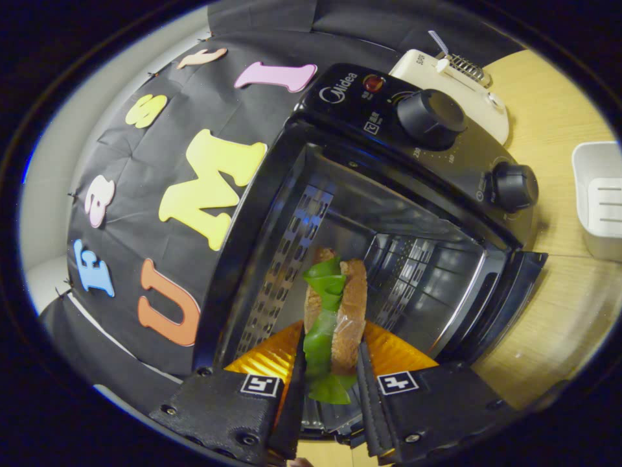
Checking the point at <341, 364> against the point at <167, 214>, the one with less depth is the point at <341, 364>.
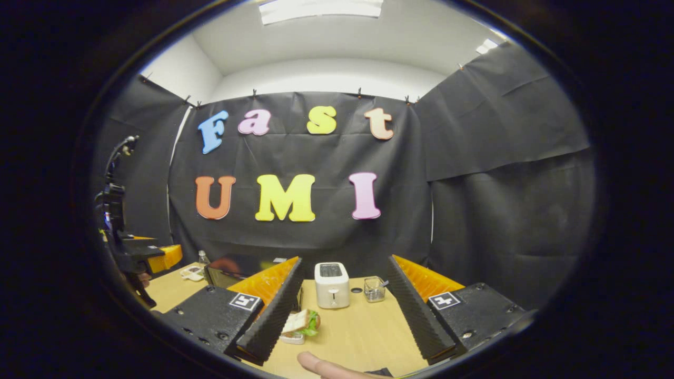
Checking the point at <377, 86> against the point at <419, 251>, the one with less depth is the point at <419, 251>.
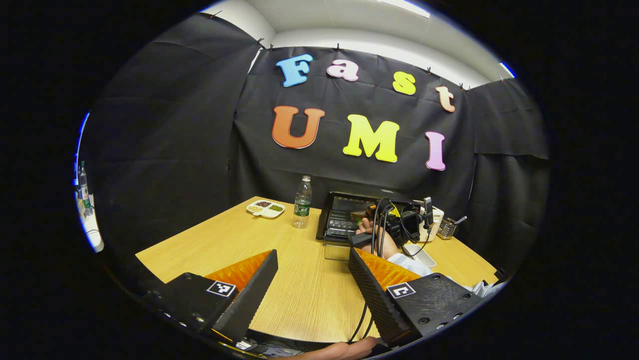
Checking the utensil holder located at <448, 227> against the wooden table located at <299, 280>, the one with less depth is the wooden table.
